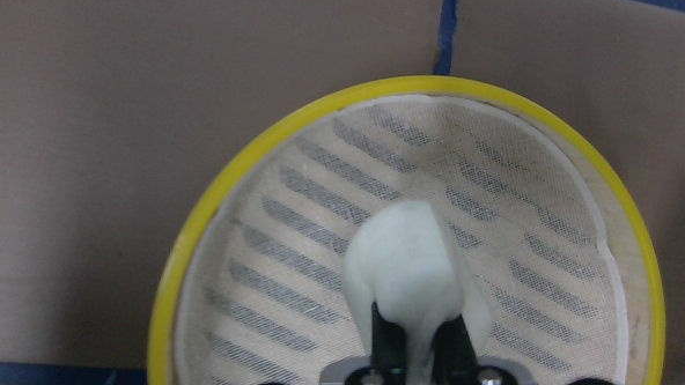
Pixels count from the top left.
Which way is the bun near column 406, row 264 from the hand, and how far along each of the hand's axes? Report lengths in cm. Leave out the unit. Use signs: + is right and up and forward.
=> (-0.1, 1.2, 3.2)
